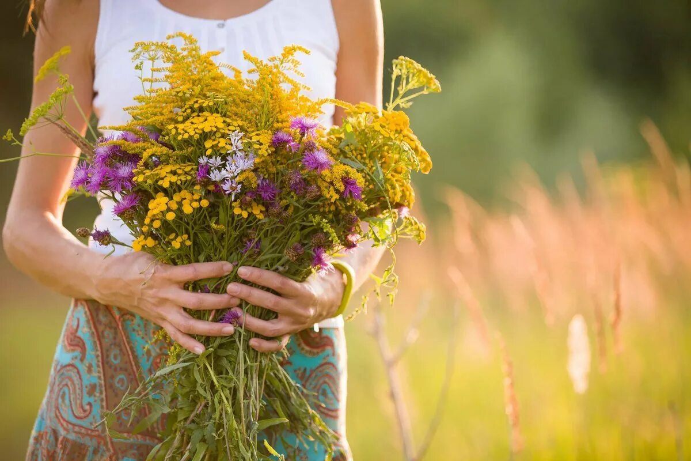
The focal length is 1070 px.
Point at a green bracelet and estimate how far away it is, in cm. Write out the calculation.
Location: (348, 284)
Edge pixels: (342, 313), (345, 262)
Size in the image = √((345 - 342)² + (313 - 262)²) = 51 px
Physical size ≈ 6.3 cm
Distance from the camera = focal length × physical size / size in the image = 1070 × 6.3 / 51 = 132.2 cm
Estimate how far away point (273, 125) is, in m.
1.18
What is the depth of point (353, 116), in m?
1.21
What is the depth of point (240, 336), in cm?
121.0
